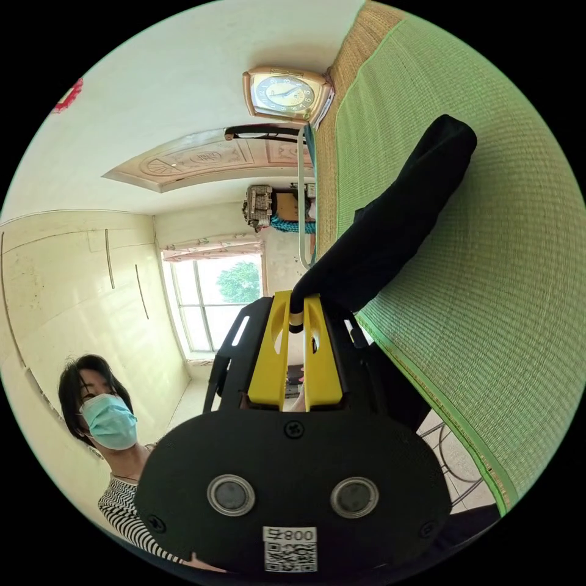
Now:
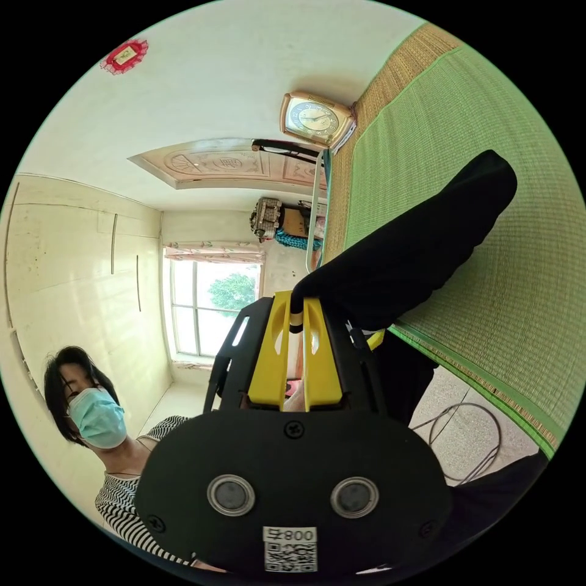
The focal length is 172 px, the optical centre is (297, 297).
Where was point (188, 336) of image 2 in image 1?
[199, 334]
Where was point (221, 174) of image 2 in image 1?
[203, 170]
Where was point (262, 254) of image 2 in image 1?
[261, 243]
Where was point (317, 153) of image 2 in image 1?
[297, 131]
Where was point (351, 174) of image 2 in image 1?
[336, 151]
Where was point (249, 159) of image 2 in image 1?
[227, 149]
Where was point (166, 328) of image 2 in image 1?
[177, 329]
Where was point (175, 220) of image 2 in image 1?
[167, 221]
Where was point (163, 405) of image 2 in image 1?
[184, 404]
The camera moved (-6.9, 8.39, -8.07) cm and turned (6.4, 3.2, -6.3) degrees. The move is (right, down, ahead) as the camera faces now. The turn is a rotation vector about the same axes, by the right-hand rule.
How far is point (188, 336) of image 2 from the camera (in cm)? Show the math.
Match in image 1: (199, 334)
Lens distortion: too large to triangulate
Estimated depth ~ 327.5 cm
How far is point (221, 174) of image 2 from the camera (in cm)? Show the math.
Match in image 1: (203, 170)
Lens distortion: too large to triangulate
Estimated depth ~ 148.1 cm
